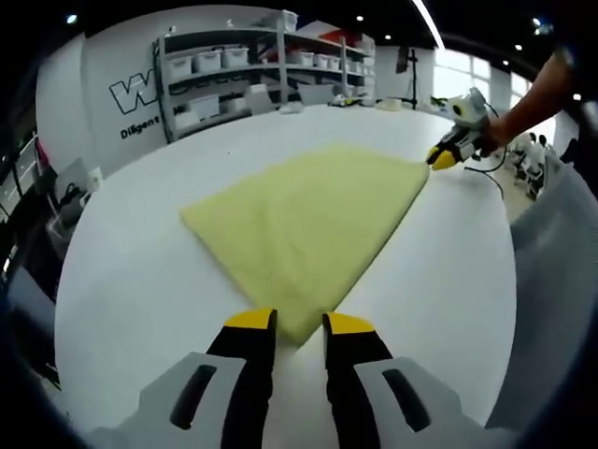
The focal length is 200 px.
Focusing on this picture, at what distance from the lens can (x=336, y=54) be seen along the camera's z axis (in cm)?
279.5

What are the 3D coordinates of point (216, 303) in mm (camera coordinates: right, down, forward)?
(-71, 65, 143)

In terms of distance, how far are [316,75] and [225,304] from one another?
4153mm

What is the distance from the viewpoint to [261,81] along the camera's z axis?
2446mm

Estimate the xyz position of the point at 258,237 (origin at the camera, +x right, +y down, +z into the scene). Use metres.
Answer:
(-0.046, 0.013, 0.202)

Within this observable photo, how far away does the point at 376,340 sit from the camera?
0.243 feet

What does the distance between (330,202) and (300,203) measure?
0.04m

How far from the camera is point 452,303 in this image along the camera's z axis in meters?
0.12

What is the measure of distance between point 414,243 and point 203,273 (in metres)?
0.21

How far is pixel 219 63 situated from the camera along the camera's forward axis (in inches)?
57.74

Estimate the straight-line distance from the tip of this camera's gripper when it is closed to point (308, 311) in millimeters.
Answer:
19

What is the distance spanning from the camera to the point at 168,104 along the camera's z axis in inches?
51.41

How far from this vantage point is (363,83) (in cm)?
356.0

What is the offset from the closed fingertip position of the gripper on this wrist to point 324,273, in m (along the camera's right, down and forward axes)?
(0.021, -0.009, 0.038)

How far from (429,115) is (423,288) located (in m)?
1.75

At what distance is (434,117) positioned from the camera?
1.18 metres

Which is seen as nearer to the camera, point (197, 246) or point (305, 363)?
point (305, 363)

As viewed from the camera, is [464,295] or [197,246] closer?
[464,295]

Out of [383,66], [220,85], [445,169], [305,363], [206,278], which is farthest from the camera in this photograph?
[383,66]

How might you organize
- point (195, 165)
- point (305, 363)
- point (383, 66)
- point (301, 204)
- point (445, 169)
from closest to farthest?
point (305, 363), point (301, 204), point (445, 169), point (195, 165), point (383, 66)

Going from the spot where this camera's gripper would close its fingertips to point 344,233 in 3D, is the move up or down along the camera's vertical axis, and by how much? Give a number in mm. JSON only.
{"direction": "up", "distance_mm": 41}

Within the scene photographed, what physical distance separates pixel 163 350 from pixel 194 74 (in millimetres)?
2211

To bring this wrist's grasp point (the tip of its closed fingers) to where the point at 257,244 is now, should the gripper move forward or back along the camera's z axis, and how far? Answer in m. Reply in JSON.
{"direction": "forward", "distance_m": 0.069}

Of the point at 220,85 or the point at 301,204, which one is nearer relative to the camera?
the point at 301,204

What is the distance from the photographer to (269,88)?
249.3 cm

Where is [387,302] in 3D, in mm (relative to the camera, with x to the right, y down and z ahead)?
(65, 61, 135)

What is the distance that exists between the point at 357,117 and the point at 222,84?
2.35 meters
